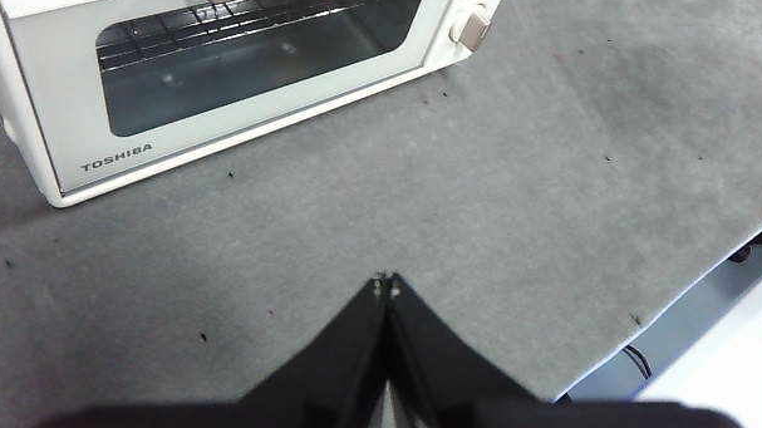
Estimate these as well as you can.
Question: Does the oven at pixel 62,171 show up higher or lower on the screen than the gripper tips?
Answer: higher

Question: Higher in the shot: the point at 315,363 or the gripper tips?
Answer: the gripper tips

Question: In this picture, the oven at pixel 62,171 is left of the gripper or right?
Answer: left

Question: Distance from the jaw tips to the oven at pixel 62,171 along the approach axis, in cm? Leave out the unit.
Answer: 19.9

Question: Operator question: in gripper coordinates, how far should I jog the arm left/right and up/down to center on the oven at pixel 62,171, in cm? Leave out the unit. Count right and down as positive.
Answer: [-18.3, 3.9]

